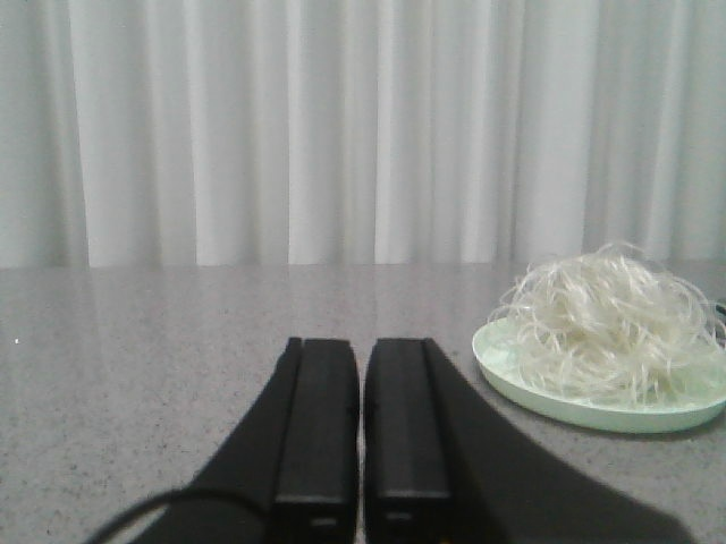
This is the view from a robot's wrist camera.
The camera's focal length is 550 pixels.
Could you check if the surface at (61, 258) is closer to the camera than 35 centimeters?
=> no
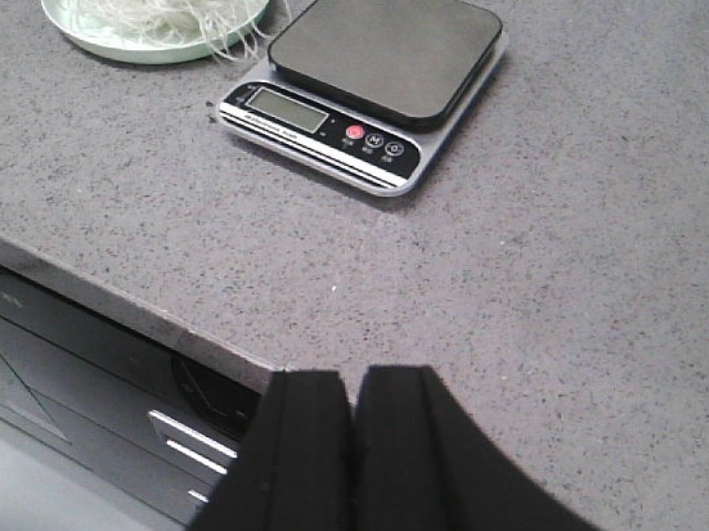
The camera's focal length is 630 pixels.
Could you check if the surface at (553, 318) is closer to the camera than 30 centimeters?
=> no
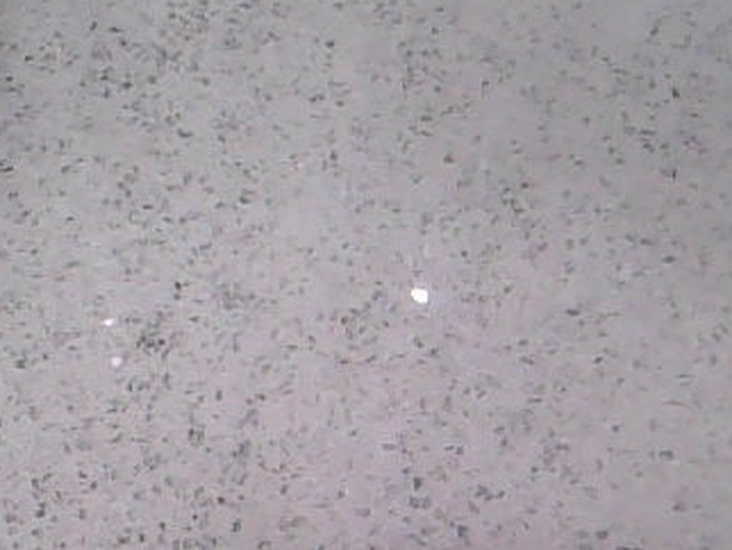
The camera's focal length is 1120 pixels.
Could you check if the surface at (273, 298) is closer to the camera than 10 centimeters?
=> no
